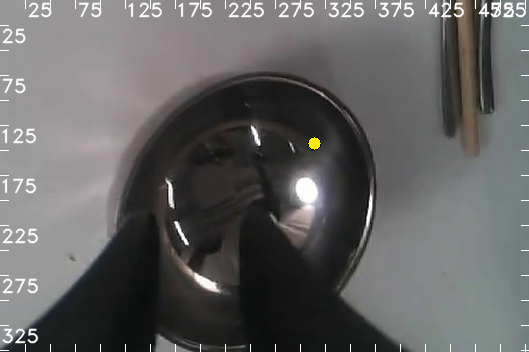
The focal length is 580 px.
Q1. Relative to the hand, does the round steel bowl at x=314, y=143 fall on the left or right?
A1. Pretty sure it's right.

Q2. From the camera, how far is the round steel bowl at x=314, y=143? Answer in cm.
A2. Roughly 27.6 centimetres.

